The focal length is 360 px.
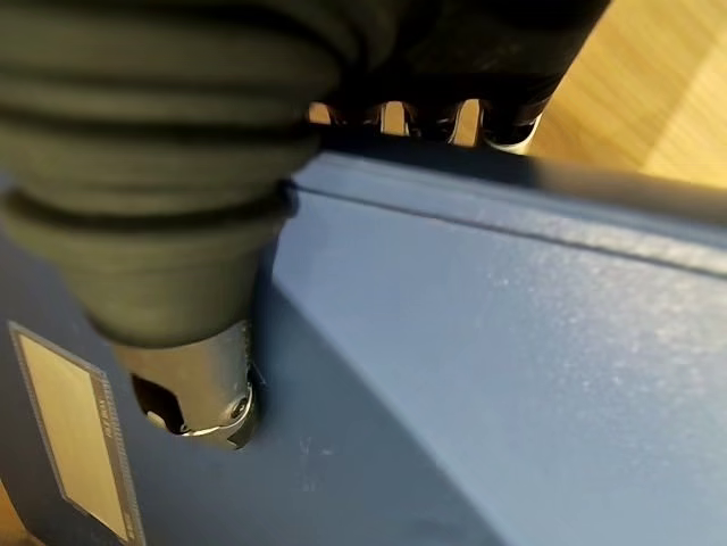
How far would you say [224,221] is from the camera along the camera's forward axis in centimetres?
6.5

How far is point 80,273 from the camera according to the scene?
0.066 m

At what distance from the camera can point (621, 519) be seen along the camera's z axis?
0.238 ft

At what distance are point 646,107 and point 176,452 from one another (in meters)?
0.320

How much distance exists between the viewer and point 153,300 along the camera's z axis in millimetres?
68

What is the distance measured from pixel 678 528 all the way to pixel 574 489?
0.019m

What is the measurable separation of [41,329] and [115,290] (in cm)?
9.9

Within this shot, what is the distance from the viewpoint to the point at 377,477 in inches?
3.76

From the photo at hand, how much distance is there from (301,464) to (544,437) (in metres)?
0.066

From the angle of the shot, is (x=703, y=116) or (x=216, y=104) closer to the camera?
(x=216, y=104)

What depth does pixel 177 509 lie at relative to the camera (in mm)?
141

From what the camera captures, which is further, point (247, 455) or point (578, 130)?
point (578, 130)

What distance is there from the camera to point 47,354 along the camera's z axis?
140mm

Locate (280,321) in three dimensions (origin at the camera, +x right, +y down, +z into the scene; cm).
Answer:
(-1.6, 0.8, 9.1)

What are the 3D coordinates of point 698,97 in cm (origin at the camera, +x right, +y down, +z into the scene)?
(21.2, -11.5, 21.1)

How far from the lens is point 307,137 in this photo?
68 mm

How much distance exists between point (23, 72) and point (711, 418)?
0.382 ft

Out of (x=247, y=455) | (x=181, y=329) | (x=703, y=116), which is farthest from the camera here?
(x=703, y=116)

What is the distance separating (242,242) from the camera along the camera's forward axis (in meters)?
0.071

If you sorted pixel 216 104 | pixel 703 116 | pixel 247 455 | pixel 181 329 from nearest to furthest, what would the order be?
1. pixel 216 104
2. pixel 181 329
3. pixel 247 455
4. pixel 703 116

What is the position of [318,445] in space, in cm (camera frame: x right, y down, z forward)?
(-0.7, 4.3, 10.1)

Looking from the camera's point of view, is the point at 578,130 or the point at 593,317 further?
the point at 578,130

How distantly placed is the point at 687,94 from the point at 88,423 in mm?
360
